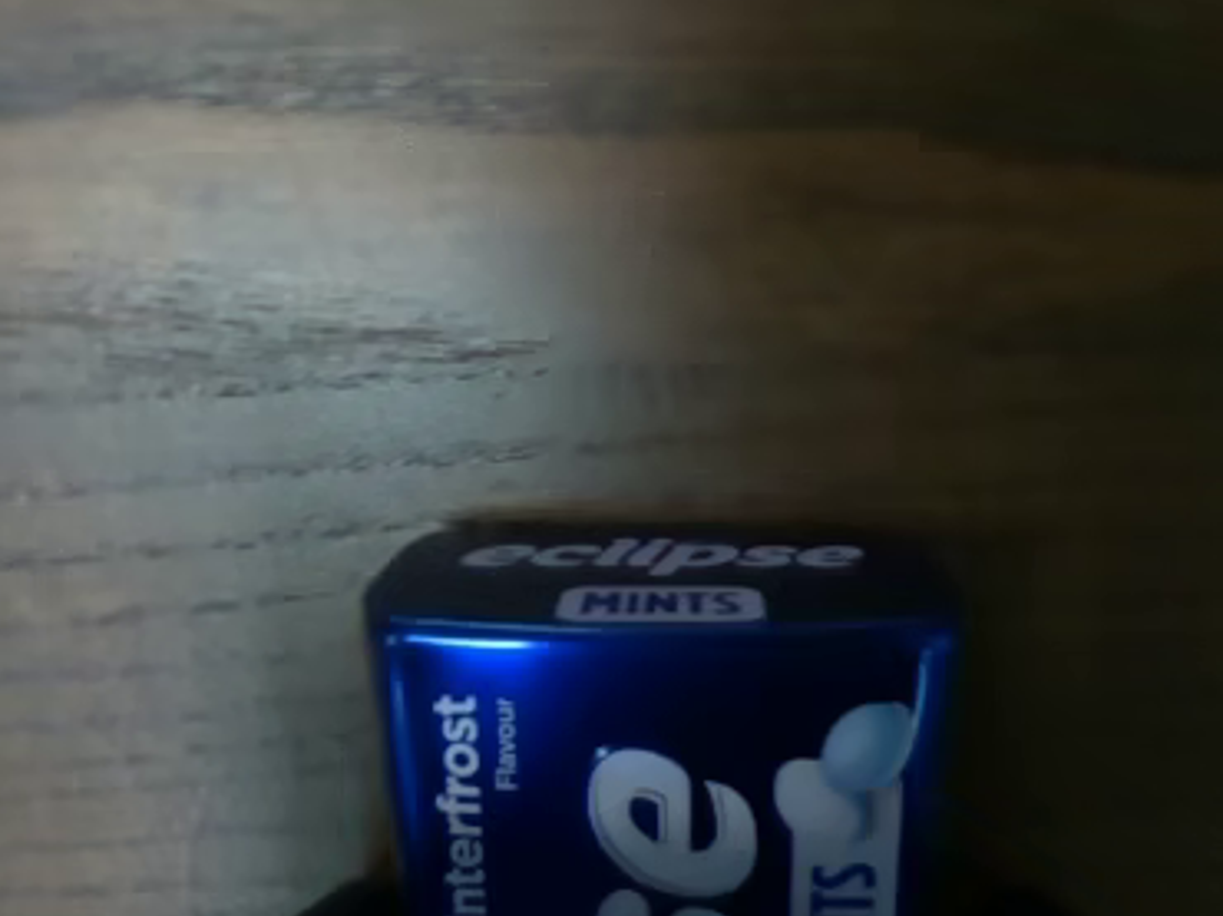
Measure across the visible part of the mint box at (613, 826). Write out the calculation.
Actual size ~ 3.5 cm
Opposite edges: (398, 826), (933, 826)
Size in pixels = 933 - 398 = 535 px
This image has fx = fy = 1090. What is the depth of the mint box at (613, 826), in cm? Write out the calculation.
Distance from the camera = focal length * actual size / size in pixels = 1090 * 3.5 / 535 = 7.1 cm
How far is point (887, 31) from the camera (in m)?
0.079
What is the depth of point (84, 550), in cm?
8.8
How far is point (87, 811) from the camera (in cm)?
9.4
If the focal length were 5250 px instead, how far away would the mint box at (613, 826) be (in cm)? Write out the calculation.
Distance from the camera = focal length * actual size / size in pixels = 5250 * 3.5 / 535 = 34.3 cm
